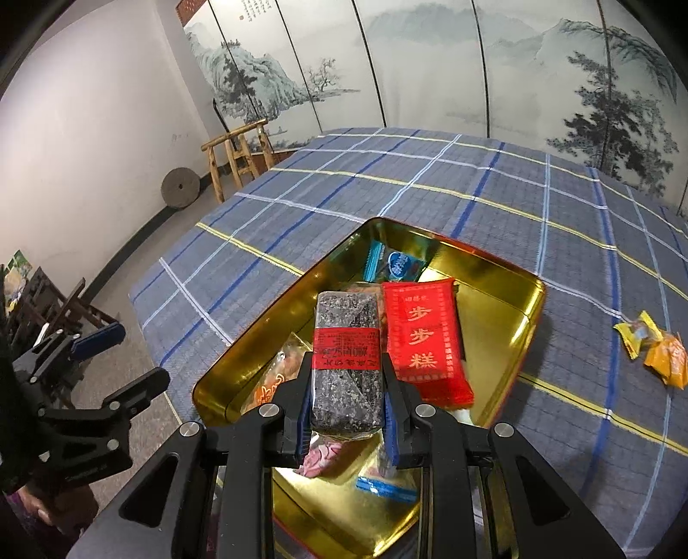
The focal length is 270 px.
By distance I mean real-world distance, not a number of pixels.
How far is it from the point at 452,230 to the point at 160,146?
3.195 meters

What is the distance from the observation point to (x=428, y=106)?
89.4cm

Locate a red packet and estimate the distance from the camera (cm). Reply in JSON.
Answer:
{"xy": [423, 339], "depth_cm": 18.1}

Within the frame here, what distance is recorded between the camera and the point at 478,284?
21.9 cm

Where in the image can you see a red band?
[346,344]

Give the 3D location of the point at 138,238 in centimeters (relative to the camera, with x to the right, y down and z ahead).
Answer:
(-234.6, -59.6, 229.0)

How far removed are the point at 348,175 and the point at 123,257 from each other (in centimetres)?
306.6

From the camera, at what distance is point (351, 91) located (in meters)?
1.048

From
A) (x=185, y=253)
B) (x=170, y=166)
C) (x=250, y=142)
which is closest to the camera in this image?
(x=185, y=253)

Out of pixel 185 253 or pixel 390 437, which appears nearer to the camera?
pixel 390 437

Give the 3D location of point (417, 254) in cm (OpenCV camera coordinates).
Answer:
(7.1, -3.6, 25.1)

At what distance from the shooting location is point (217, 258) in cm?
37.2

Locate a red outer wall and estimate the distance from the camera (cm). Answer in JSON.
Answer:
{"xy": [471, 248], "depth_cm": 20.0}

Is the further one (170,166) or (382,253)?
(170,166)

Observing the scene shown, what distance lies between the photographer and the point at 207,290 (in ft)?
1.079

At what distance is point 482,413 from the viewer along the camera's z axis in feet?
0.524

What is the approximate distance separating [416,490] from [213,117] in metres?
3.452

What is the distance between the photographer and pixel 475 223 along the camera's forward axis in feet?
0.944

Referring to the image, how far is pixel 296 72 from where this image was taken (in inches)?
43.98

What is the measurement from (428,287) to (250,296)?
0.199 metres
